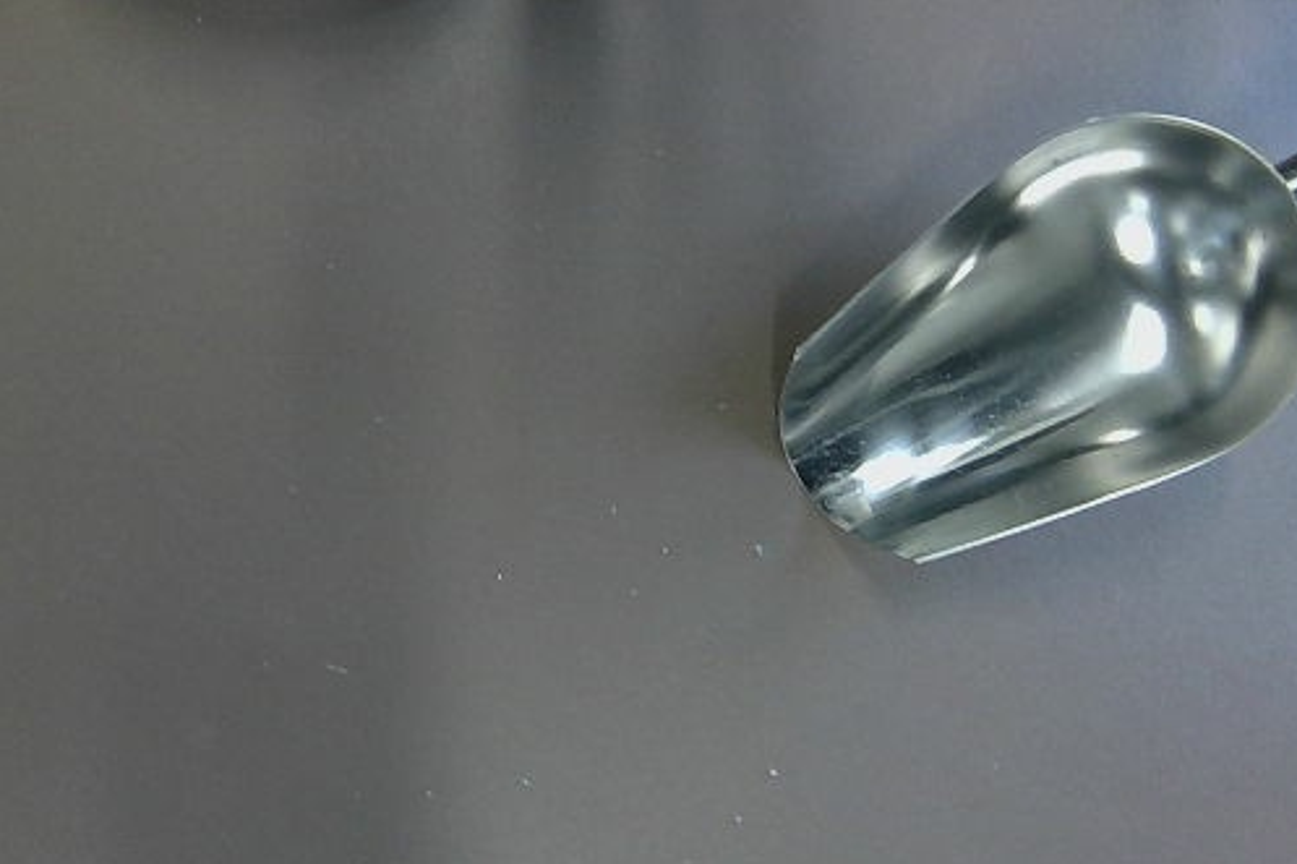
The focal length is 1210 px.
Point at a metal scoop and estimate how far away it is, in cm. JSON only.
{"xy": [1107, 314], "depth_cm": 33.8}
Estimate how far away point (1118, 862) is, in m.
0.352
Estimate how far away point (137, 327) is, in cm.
34.5
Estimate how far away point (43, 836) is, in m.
0.330
